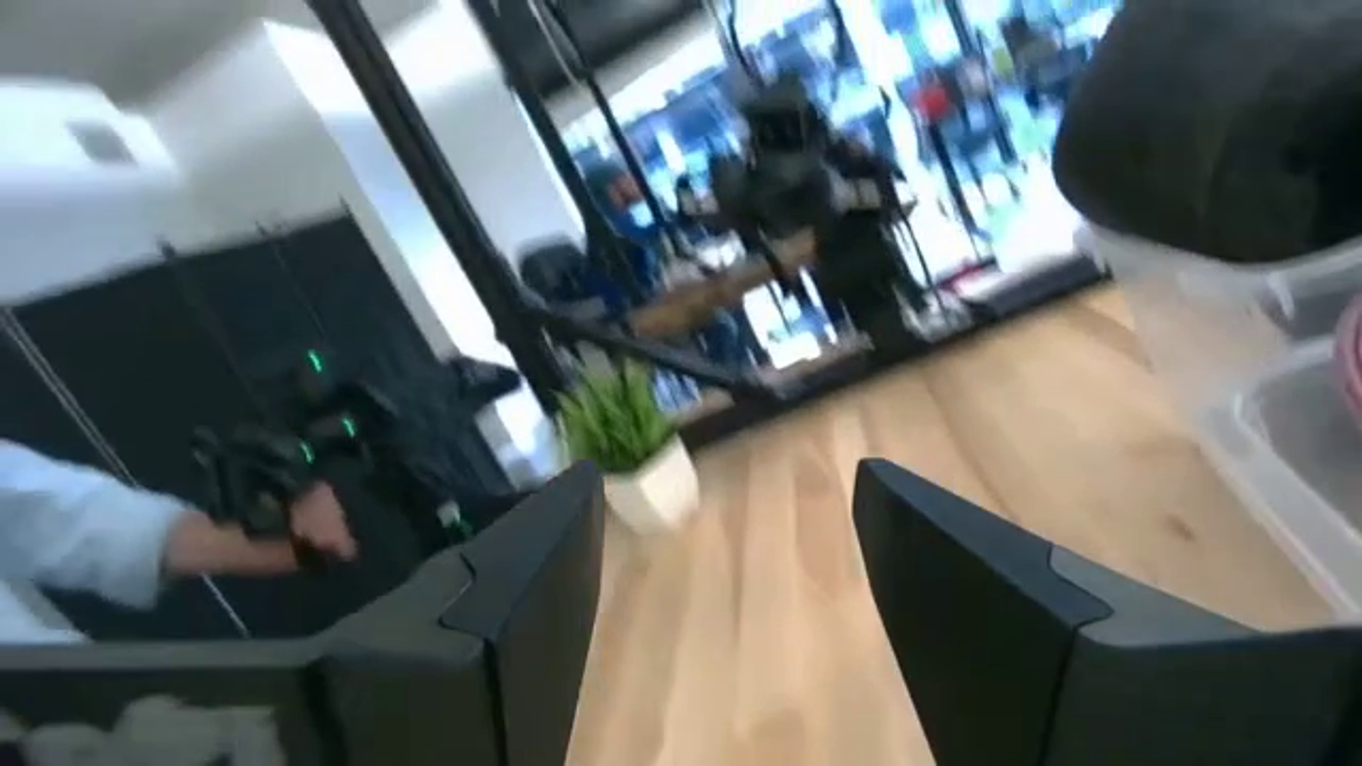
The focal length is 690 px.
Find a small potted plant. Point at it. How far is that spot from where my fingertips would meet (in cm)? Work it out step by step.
Where the fingertips would meet: at (746, 503), depth ≈ 10.9 cm
Small potted plant: at (618, 428), depth ≈ 61.2 cm
Forward = object depth − fingertip depth = 61.2 − 10.9 = 50.3 cm
Right of the fingertips ≈ -6.4 cm
Down from the fingertips ≈ 2.0 cm
Distance = √(forward² + right² + down²) = √(50.3² + (-6.4)² + 2.0²) = 50.7 cm
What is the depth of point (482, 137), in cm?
308.4
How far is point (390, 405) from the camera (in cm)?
84.8
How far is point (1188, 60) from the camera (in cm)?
32.9
